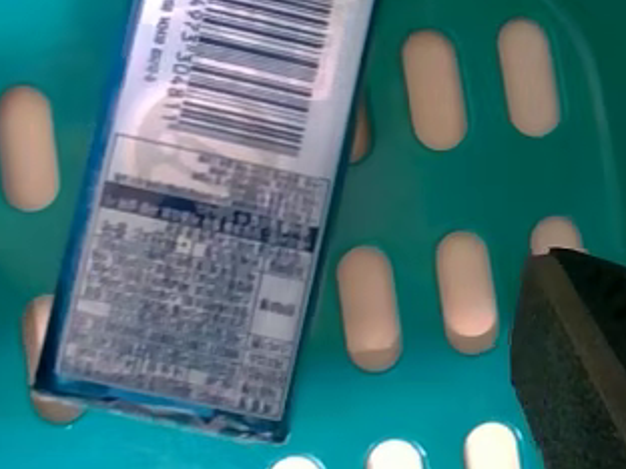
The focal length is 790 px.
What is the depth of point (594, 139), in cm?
14.4
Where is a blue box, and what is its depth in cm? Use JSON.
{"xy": [219, 165], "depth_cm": 11.8}
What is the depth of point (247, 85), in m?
0.119
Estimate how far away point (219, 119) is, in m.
0.118
